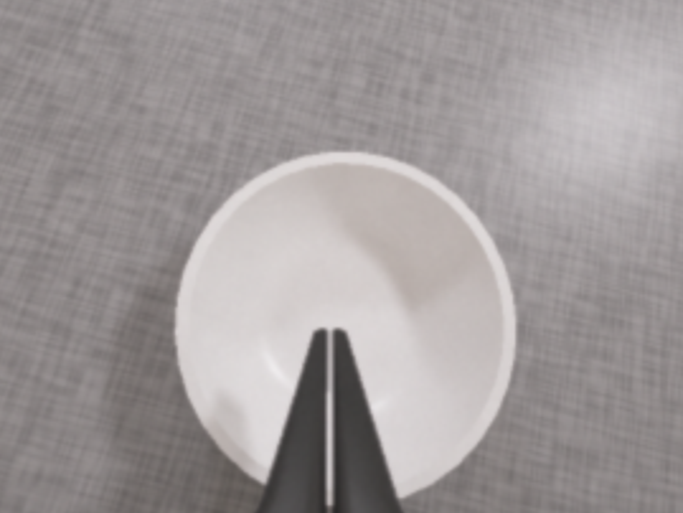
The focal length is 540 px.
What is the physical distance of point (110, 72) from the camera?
0.164 m

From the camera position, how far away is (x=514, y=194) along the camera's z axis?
0.174m

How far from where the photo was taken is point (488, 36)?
181 millimetres

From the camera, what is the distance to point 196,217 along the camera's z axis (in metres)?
0.161

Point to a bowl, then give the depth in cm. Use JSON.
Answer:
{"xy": [364, 280], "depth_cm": 16.0}

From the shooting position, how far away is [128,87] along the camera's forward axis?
0.164 meters

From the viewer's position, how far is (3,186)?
0.156 meters

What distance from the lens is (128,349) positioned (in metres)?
0.154
